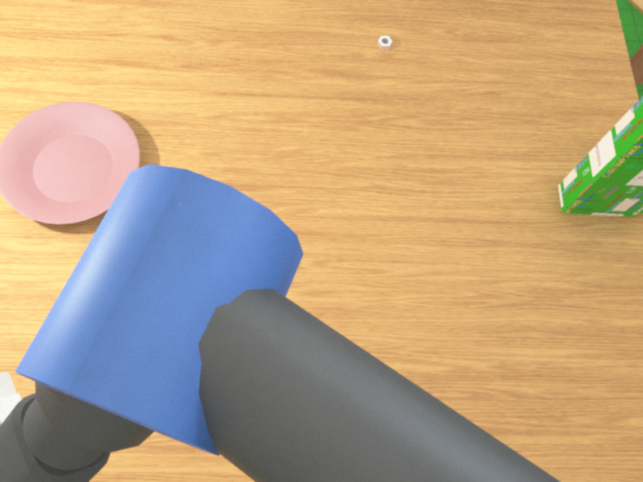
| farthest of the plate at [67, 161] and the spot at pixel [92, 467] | the plate at [67, 161] |
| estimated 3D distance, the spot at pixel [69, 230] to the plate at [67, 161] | 8.5 cm |
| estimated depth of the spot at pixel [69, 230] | 68.2 cm |
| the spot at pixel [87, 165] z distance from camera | 70.9 cm |
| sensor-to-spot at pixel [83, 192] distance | 69.6 cm |
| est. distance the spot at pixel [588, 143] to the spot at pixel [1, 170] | 70.7 cm |
